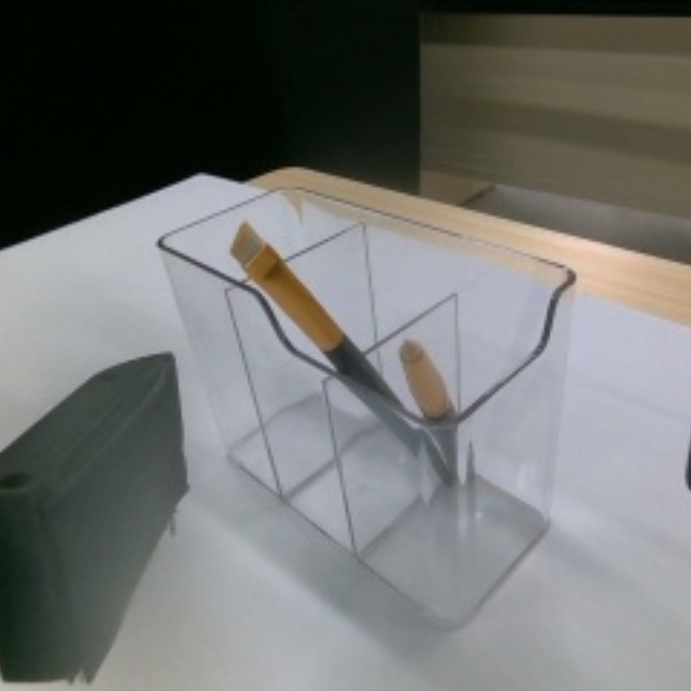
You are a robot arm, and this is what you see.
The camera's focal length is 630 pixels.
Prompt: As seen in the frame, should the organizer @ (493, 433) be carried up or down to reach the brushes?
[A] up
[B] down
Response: A

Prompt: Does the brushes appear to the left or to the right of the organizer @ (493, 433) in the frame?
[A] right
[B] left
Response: B

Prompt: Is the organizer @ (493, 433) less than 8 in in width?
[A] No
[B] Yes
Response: B

